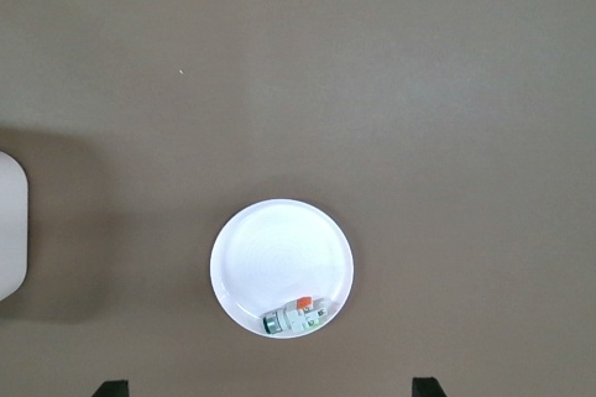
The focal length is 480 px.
In reality, the plate is 18.4 cm wide.
The plate is at a depth of 62.3 cm.
